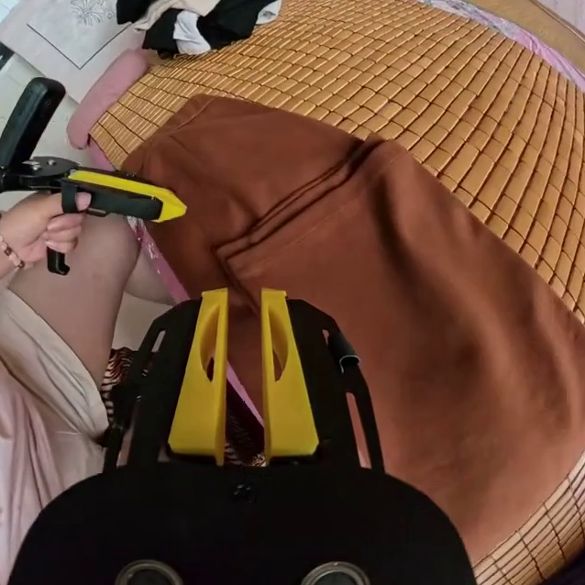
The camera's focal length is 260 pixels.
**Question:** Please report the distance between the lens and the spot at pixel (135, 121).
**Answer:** approximately 18.0 inches

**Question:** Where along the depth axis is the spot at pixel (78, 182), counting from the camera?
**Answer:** approximately 5.7 inches

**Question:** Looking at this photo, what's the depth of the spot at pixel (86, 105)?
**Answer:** approximately 20.0 inches

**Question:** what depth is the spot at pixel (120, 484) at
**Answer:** approximately 1.5 inches

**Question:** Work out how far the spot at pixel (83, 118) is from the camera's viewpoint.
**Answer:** approximately 20.1 inches

